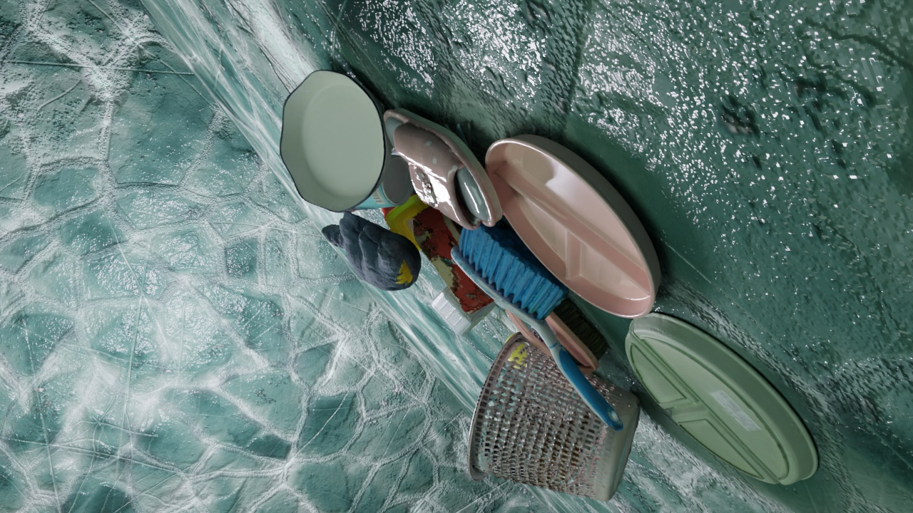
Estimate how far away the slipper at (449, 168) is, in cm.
79.6
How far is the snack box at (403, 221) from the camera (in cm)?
112.4
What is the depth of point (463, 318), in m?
1.12
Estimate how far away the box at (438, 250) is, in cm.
100.3
